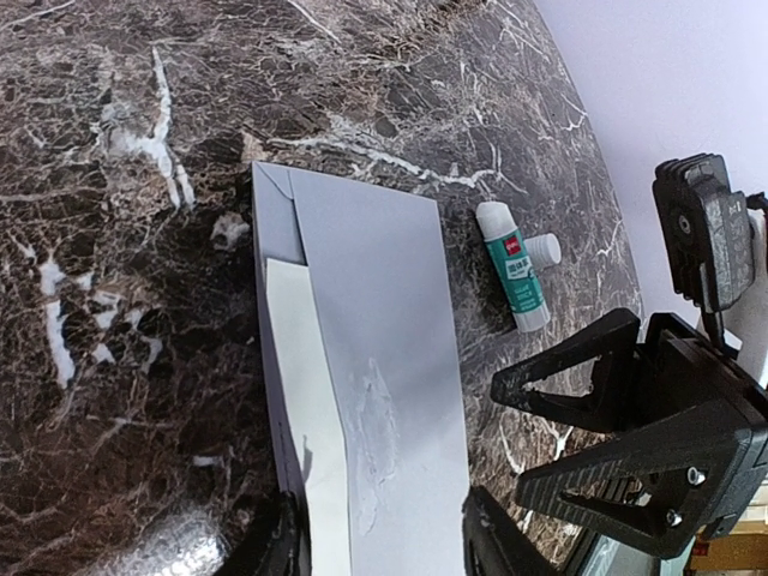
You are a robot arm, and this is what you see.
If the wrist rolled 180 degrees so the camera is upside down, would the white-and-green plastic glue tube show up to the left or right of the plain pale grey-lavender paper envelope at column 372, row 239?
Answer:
left
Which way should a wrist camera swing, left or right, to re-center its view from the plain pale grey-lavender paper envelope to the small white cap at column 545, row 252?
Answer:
right
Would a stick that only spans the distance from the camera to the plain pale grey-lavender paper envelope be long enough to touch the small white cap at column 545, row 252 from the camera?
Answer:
no
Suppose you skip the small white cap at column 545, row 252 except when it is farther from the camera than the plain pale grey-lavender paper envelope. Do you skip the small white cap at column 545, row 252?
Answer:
no
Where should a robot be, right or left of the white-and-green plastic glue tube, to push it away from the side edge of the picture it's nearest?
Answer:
right
